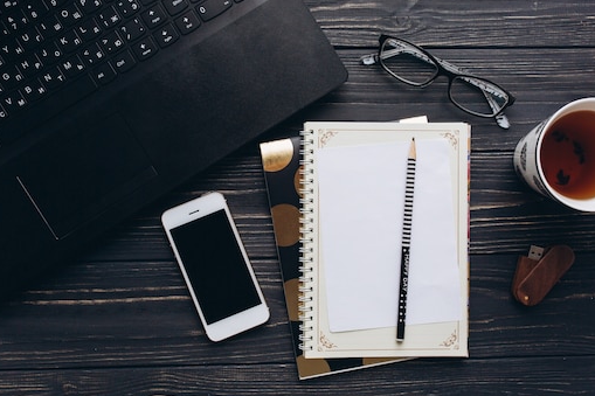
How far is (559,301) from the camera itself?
2.08ft

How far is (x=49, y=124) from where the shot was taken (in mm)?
579

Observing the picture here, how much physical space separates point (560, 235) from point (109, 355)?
50cm

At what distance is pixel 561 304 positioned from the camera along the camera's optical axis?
63 cm

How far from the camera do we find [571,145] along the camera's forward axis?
600 millimetres

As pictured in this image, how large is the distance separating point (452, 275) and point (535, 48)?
10.5 inches

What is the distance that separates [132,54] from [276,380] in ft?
1.20

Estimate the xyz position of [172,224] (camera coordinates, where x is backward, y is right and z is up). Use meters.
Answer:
(-0.63, -0.13, -0.03)

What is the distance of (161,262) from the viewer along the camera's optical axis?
64cm

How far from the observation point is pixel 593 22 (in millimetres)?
645

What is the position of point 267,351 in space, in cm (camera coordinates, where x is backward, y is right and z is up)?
(-63, -3, -16)

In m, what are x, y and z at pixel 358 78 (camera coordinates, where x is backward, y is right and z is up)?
(-0.64, 0.07, 0.13)

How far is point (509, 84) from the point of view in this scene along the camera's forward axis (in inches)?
25.2

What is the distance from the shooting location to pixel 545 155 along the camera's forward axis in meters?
0.60

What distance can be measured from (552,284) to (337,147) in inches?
10.6

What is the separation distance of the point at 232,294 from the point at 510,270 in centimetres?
30

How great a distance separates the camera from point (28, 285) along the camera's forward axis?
0.63 metres

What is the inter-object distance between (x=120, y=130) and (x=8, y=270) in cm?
18
